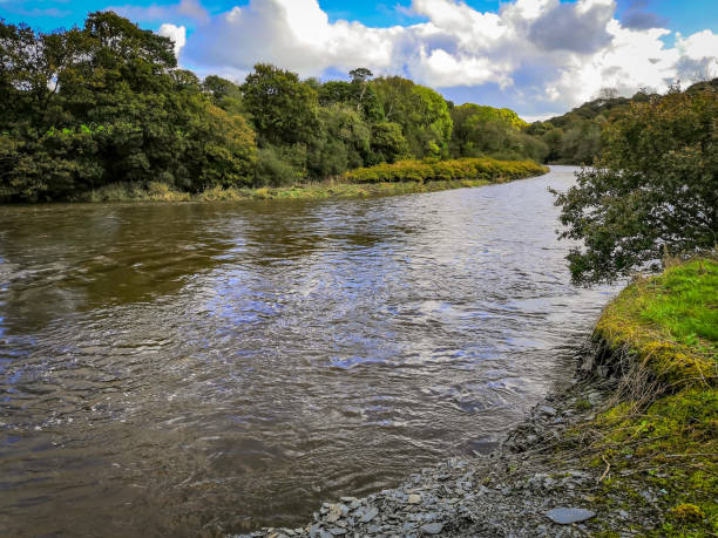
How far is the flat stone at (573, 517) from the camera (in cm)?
285.9
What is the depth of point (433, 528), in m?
3.12
